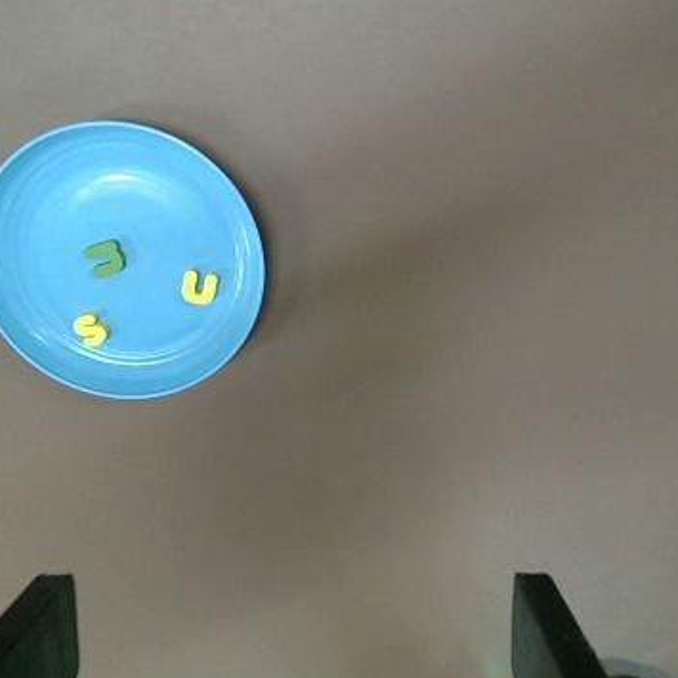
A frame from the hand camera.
(1) After a 0.2 m push forward along its pointing axis, is the end effector still shy of the blue plate at pixel (x=52, y=226)?
Solution: yes
(2) Please estimate how far the olive letter at pixel (x=109, y=256) lies ahead of the gripper tips along its pointing axis. (in m)
Solution: 0.359 m more.
(3) Tell me whether the blue plate at pixel (x=52, y=226) sits left of the fingers.
Solution: yes
(4) Which way is the olive letter at pixel (x=109, y=256) from the fingertips, left or right, and how far (m)?
Solution: 0.154 m left, roughly.
